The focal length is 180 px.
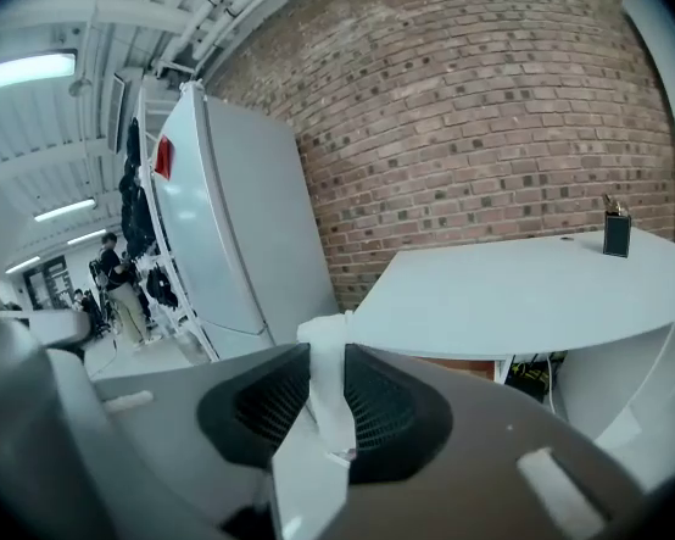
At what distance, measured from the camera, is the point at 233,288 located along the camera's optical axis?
52.0 centimetres

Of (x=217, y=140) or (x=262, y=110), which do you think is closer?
(x=217, y=140)

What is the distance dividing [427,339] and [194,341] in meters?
1.62

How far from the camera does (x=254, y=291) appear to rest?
22.18 inches

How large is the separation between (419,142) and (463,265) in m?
0.52

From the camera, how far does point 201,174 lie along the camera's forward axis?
1.340 ft

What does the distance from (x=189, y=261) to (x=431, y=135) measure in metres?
1.11

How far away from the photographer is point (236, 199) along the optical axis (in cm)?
51.2

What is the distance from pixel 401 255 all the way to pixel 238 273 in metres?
0.66

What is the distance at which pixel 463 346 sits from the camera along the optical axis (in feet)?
0.92

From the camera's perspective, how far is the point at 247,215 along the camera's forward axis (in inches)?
21.75

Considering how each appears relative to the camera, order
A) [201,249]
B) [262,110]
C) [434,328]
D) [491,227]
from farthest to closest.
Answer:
1. [262,110]
2. [491,227]
3. [201,249]
4. [434,328]

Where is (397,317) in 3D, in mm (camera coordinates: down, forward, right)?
(110, 410, 138)

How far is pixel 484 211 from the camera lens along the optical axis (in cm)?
61.9

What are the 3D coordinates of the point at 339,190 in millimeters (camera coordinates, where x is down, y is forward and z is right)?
(-400, 875, 11)

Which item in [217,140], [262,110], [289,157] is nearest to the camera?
[217,140]

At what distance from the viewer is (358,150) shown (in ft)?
2.47

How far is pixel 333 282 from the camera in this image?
1118 mm

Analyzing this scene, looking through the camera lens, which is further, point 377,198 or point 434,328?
point 377,198

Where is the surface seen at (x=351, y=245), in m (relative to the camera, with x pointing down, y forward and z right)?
(-0.129, 0.966, 0.075)

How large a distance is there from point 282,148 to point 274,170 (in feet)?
0.48

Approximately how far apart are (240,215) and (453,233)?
2.738ft

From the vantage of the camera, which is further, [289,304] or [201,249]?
[289,304]
